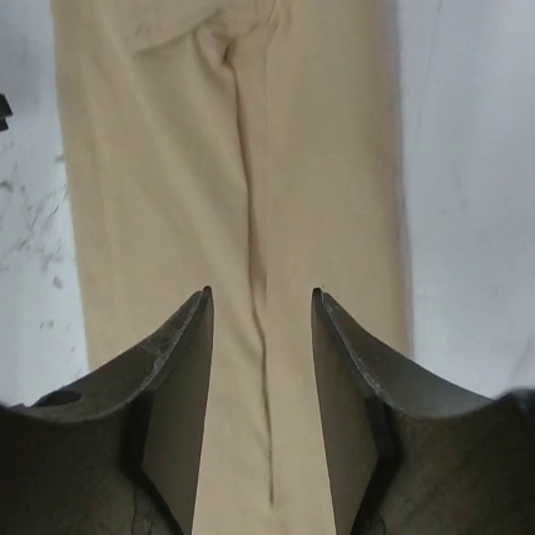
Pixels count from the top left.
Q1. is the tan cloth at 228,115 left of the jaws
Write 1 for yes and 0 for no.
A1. 1

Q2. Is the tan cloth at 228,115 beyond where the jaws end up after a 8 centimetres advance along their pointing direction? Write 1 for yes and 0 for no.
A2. 1

